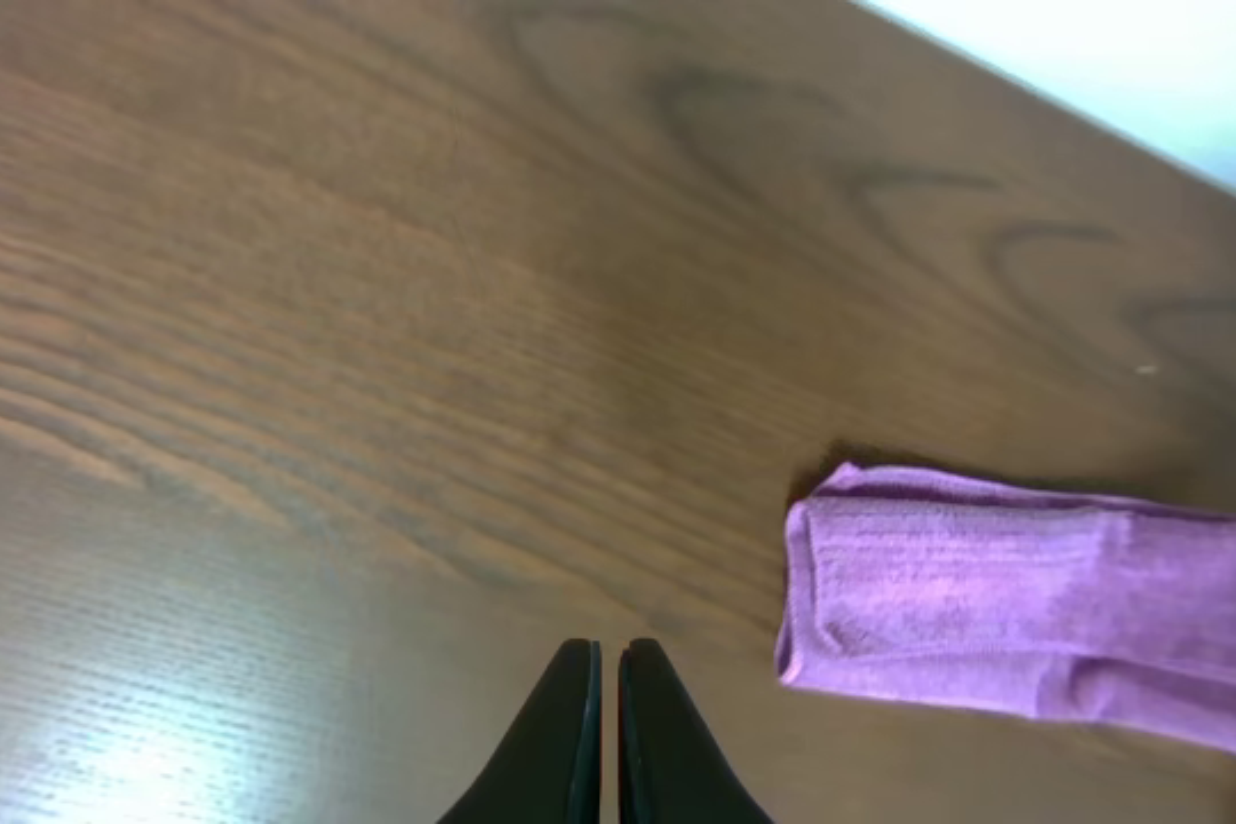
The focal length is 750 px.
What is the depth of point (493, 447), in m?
0.332
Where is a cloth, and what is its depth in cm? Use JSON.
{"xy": [1003, 598], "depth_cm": 38.2}
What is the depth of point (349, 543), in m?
0.312
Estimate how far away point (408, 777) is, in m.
0.309
